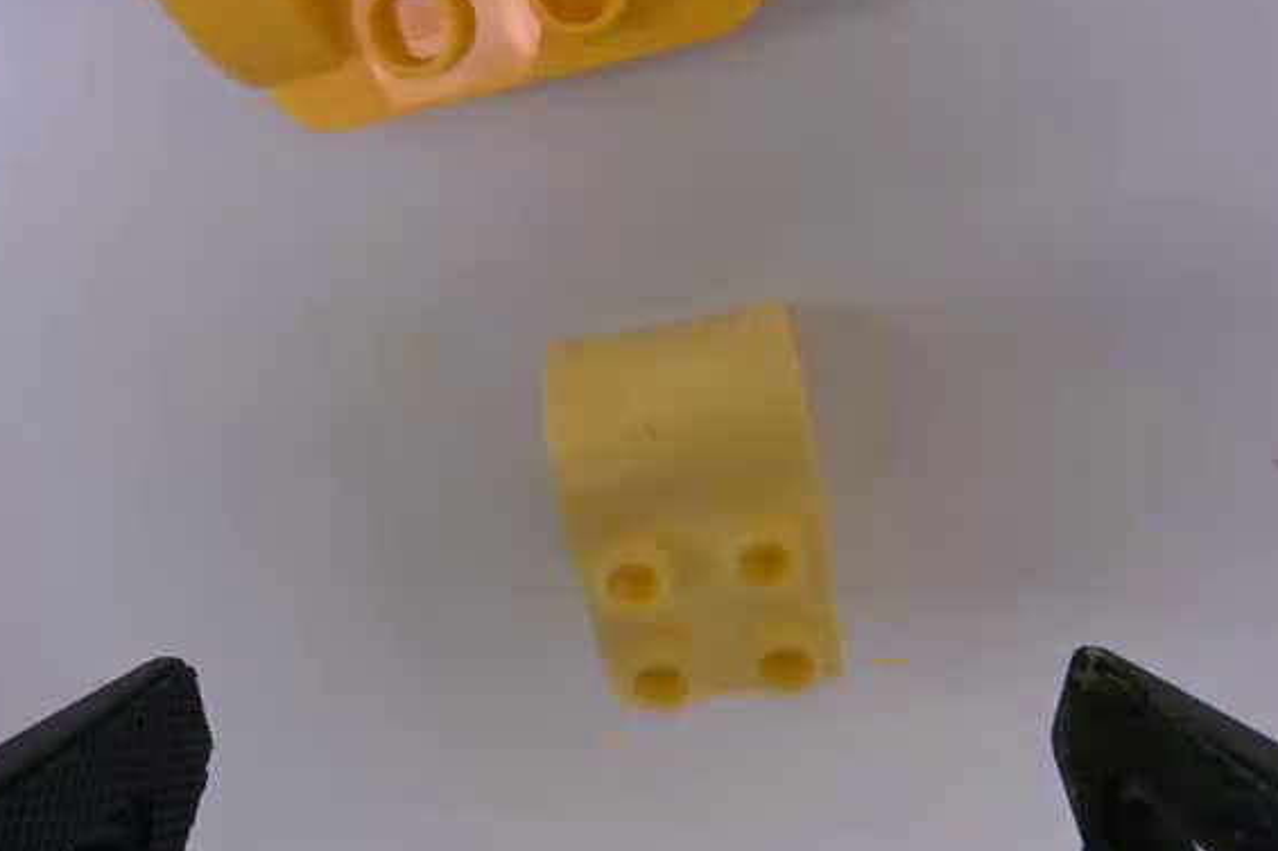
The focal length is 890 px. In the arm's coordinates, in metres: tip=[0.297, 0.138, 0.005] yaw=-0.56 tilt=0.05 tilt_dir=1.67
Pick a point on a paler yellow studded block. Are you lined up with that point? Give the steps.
Paler yellow studded block: at (677, 426)
Where the gripper would land: (633, 600)
Gap right in the image ≈ 0.005 m
Gap up in the image ≈ 0.022 m
Image right, in the arm's axes = (cos(yaw), sin(yaw)) = (cos(-0.56), sin(-0.56)) = (0.847, -0.531)
Image up, in the arm's axes = (-sin(yaw), cos(yaw)) = (0.531, 0.847)
Move = gap right × image right + gap up × image up = 0.005 × (0.847, -0.531) + 0.022 × (0.531, 0.847) = (0.016, 0.016) m
Goal = tip + move = (0.297, 0.138) + (0.016, 0.016) = (0.313, 0.154) m
Distance to move = √(0.016² + 0.016²) = 0.023 m
Lined up (within 0.02 m)? 0.023 ≥ 0.02, so no
